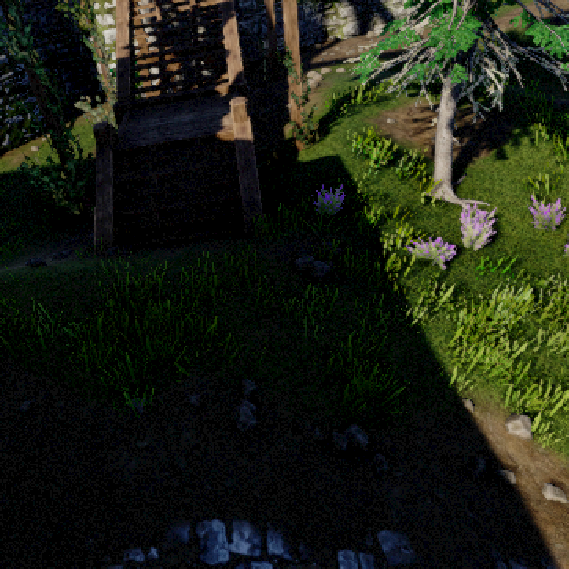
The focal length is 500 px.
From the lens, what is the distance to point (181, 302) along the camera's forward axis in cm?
664

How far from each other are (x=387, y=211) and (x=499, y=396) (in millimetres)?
4479

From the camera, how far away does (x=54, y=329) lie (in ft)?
20.4

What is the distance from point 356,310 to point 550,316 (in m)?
3.01

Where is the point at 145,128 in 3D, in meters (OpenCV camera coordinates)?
(-3.37, -3.74, 11.52)

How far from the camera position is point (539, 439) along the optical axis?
22.4ft

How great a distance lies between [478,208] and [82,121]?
15681 mm

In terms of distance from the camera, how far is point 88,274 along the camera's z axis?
7647 mm

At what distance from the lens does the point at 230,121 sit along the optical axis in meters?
11.2

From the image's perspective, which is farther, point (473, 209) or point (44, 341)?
point (473, 209)

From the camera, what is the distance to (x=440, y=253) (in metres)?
8.94

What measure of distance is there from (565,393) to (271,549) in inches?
180

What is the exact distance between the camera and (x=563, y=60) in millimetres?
17498

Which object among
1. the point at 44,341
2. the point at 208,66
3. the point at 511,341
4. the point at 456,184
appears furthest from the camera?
the point at 208,66

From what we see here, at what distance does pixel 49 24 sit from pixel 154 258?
1656cm

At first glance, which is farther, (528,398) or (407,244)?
(407,244)

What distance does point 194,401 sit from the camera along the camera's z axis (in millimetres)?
5765

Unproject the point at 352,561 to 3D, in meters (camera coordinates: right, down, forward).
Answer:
(0.62, 2.75, 5.27)

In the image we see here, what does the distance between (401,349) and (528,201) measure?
538 cm

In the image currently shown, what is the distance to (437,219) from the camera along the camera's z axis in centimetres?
1040

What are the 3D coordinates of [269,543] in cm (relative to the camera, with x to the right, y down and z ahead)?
(-19, 258, 513)

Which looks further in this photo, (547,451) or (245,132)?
(245,132)

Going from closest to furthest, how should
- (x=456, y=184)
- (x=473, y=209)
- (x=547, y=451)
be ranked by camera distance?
(x=547, y=451) < (x=473, y=209) < (x=456, y=184)
